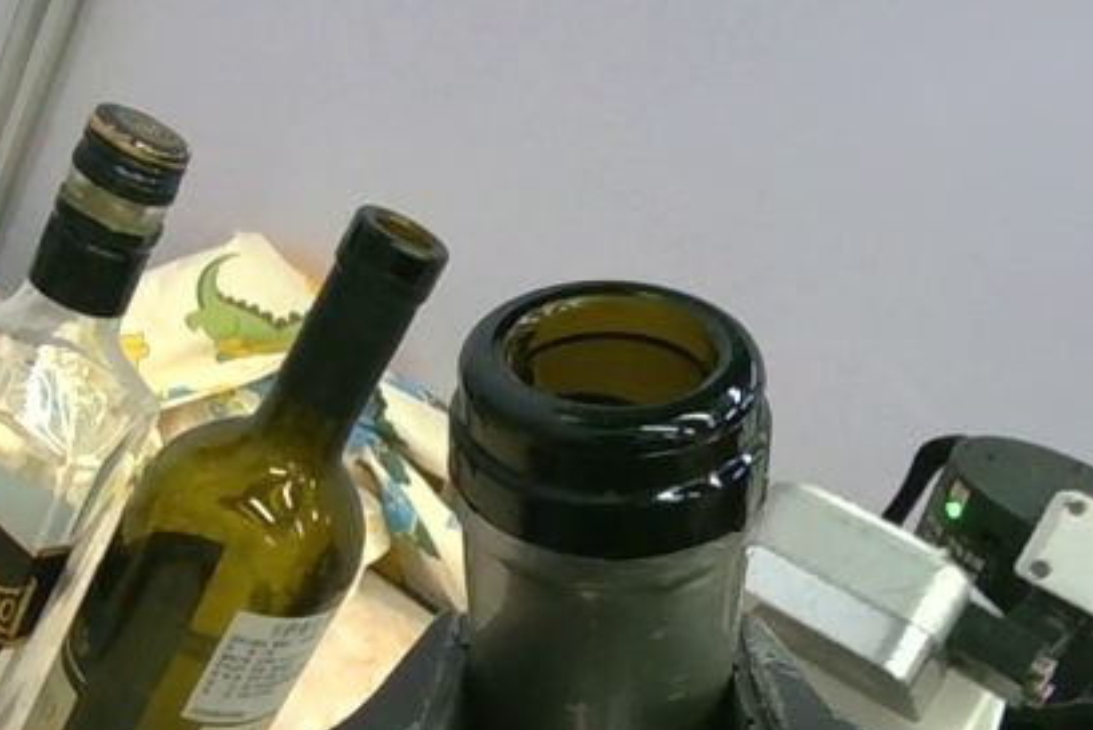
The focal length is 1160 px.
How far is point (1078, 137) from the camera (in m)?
0.638
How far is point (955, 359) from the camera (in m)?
0.685
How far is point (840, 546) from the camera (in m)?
0.212
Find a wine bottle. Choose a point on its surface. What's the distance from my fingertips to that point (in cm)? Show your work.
Where the fingertips would meet: at (601, 640), depth ≈ 14.9 cm
Wine bottle: at (610, 410), depth ≈ 9.3 cm
Forward = object depth − fingertip depth = 9.3 − 14.9 = -5.6 cm
Right of the fingertips ≈ 0.1 cm
Down from the fingertips ≈ -2.6 cm
Total distance = √(forward² + right² + down²) = √((-5.6)² + 0.1² + (-2.6)²) = 6.2 cm
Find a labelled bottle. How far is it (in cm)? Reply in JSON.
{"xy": [36, 407], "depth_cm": 33.5}
